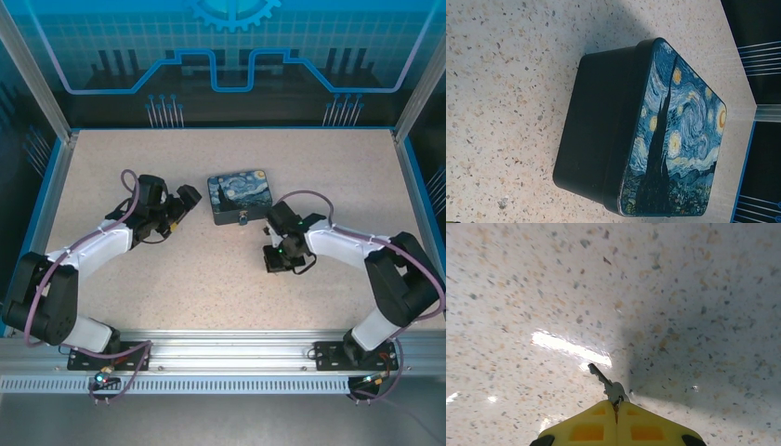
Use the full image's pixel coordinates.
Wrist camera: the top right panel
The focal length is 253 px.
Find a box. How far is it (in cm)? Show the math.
Pixel: (647, 130)
Opposite edges: (623, 215), (665, 41)
Span in pixels = sqrt((665 - 623)^2 + (215 - 41)^2) = 179 px
Physical span ≈ 12.7 cm
Distance = focal length * physical span / span in pixels = 253 * 12.7 / 179 = 18.0 cm
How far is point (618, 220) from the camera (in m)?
0.29
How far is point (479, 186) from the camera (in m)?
0.17
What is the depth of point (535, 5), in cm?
18.8
